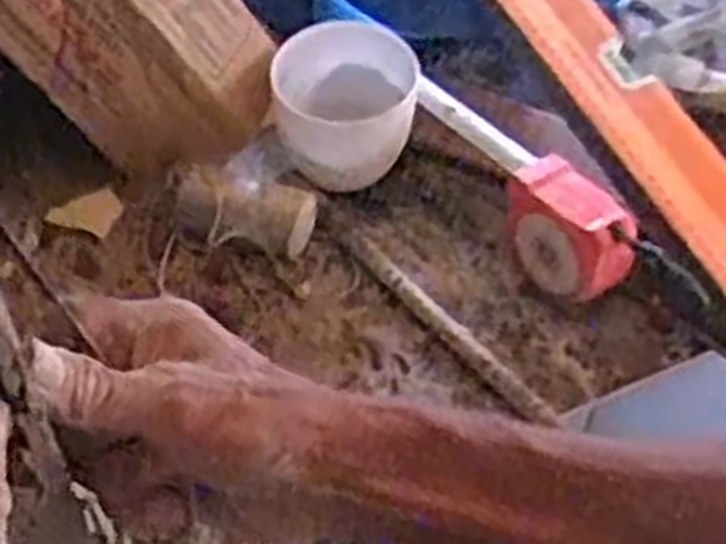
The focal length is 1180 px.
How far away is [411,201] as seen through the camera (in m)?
0.83

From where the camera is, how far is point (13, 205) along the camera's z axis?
0.78 metres

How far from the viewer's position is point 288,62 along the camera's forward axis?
2.610ft

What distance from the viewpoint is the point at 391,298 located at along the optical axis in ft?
2.46

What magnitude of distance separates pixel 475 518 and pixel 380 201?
0.43 m

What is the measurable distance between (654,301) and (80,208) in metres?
0.38

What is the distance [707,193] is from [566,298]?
0.11 m

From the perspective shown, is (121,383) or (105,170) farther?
(105,170)

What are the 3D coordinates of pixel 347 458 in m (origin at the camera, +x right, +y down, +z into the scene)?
(-0.006, 0.063, 0.398)

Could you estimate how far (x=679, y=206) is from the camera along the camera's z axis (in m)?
0.74

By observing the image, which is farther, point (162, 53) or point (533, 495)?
point (162, 53)

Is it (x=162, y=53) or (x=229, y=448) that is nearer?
(x=229, y=448)

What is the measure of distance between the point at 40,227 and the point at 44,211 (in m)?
0.01

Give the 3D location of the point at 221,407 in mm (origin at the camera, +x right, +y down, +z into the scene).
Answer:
(-47, 45, 384)

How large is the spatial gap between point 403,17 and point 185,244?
0.23m

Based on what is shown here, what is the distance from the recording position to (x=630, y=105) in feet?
2.54

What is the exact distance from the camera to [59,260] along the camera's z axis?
797 mm

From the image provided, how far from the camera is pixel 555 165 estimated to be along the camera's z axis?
0.74 m

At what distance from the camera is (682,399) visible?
2.329 ft

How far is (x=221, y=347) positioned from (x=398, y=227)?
1.335 feet

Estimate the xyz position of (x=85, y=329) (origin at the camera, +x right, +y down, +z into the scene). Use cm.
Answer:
(-9.9, 2.0, 41.2)
